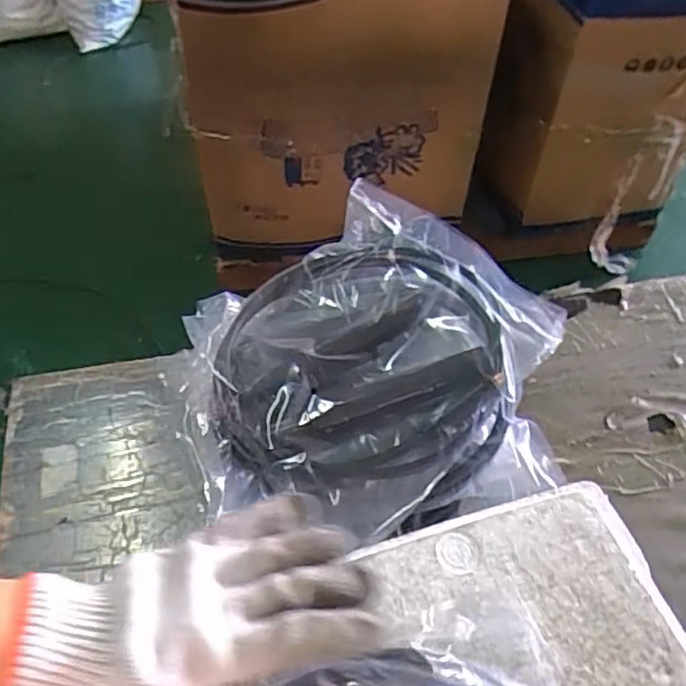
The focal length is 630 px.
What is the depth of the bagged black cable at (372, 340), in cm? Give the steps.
Edge pixels: (183, 323), (565, 323)
Physical span ≈ 32.7 cm
Span in the image = 565 − 183 = 382 px
Depth = focal length × physical span ÷ span in the image = 630 × 32.7 ÷ 382 = 53.9 cm
